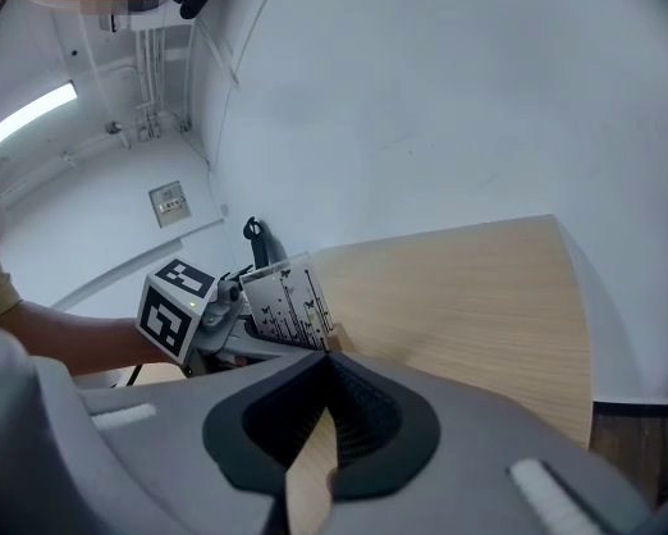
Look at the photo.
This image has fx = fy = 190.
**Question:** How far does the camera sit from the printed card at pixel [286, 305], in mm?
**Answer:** 194 millimetres or so.

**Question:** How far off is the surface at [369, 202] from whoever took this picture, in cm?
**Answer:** It's about 70.3 centimetres away.

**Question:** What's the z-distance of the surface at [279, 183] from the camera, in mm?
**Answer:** It's roughly 1102 millimetres from the lens.

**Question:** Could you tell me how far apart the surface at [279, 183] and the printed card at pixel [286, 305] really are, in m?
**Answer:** 1.101 metres

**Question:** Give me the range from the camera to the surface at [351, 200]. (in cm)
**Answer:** Its depth is about 76.0 centimetres.

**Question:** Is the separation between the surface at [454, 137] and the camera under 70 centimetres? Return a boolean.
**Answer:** true

